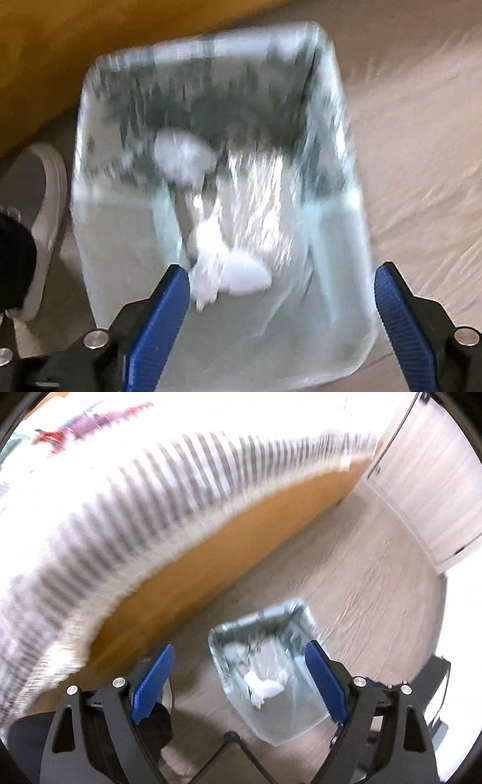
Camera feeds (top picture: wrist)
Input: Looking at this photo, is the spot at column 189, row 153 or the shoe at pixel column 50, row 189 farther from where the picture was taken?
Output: The more distant is the shoe at pixel column 50, row 189.
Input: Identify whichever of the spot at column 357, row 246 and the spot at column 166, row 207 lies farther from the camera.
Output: I think the spot at column 166, row 207.
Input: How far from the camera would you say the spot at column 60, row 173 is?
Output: 17.7in, roughly.
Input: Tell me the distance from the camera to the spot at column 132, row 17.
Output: 13.0in or so.
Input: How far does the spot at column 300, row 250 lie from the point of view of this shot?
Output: The depth is 14.3in.
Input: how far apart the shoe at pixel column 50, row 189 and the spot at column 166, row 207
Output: Just about 8.0in.
